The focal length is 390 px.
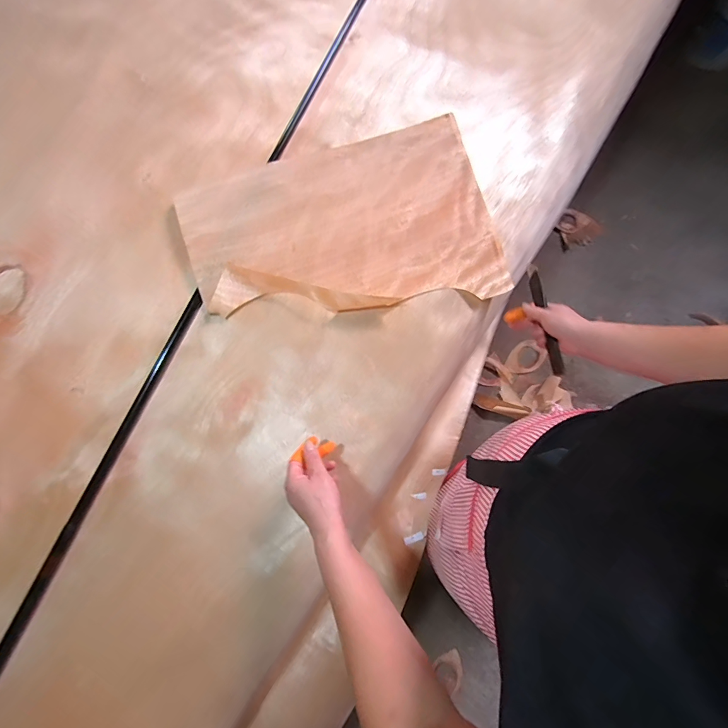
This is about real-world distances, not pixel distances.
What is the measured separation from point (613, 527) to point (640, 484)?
3.2 centimetres

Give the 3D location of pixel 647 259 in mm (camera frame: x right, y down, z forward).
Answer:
(1063, -391, 1458)

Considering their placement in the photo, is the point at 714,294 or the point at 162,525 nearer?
the point at 162,525

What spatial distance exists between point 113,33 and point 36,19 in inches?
6.75

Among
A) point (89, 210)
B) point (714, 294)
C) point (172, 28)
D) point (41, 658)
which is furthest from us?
point (714, 294)

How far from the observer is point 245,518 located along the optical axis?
58.9 cm

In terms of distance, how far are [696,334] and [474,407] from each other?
95.0cm

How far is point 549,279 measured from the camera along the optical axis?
1442 mm

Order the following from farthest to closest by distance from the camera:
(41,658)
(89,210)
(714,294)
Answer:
1. (714,294)
2. (89,210)
3. (41,658)

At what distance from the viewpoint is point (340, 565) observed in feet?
1.371

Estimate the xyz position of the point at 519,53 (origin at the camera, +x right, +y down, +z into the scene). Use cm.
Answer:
(29.1, -58.2, 72.8)

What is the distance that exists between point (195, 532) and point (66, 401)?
282 mm

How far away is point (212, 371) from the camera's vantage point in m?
0.611

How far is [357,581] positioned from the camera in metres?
0.411

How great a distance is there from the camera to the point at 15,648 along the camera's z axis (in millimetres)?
535

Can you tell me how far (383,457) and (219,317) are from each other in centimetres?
34.2

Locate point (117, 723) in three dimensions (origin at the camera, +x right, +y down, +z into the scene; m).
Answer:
(-0.345, 0.504, 0.544)

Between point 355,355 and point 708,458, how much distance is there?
1.516ft

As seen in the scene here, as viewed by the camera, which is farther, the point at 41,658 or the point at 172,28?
the point at 172,28

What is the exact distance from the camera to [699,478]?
21.6 cm

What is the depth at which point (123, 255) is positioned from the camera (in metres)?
0.637

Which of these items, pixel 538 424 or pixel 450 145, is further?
pixel 450 145

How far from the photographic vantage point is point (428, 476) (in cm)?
81.1
